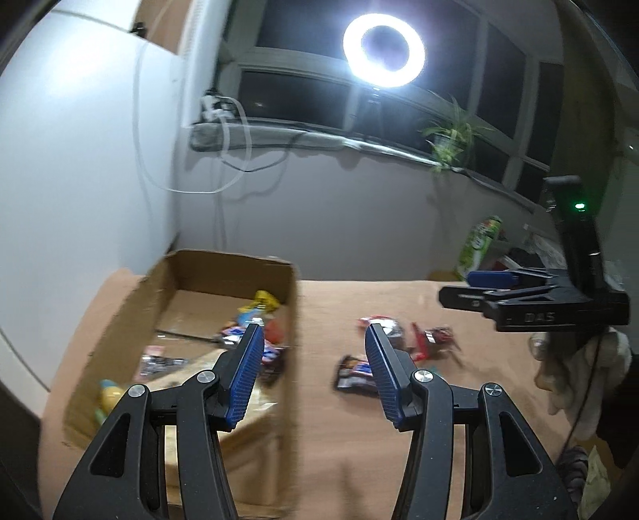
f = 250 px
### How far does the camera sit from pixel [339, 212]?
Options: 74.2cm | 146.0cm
74.2cm

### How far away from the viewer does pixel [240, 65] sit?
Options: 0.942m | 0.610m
0.942m

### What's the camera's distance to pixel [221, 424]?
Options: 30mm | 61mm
61mm

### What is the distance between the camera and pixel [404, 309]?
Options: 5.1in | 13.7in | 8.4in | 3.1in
13.7in

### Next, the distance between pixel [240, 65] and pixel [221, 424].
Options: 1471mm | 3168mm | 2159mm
1471mm

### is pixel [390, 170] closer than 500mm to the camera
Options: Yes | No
No

